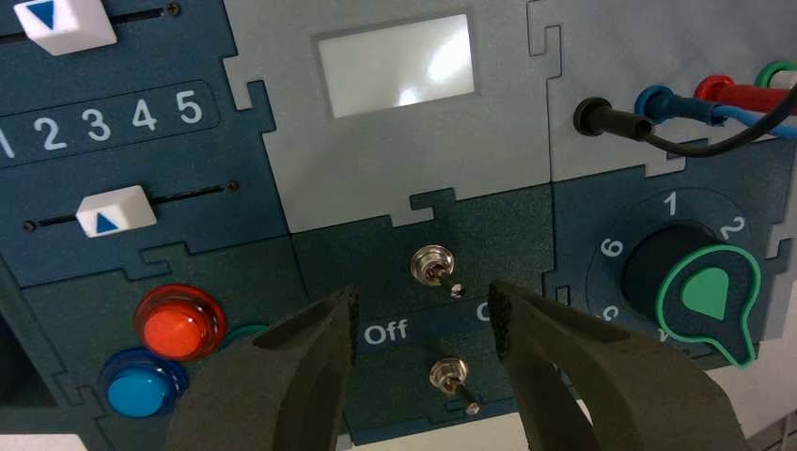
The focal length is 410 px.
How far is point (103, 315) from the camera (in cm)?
15.5
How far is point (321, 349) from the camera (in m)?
0.094
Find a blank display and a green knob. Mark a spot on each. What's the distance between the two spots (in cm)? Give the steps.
Blank display: at (394, 64), depth ≈ 13.5 cm
Green knob: at (707, 296), depth ≈ 15.5 cm
Gap in the image plane ≈ 14.5 cm
Depth gap = 15.5 - 13.5 = 2.0 cm
Straight-line distance = √(gap in the image plane² + depth gap²) = √(14.5² + 2.0²) = 14.6 cm
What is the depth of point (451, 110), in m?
0.142
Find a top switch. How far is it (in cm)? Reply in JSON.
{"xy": [432, 265], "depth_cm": 15.7}
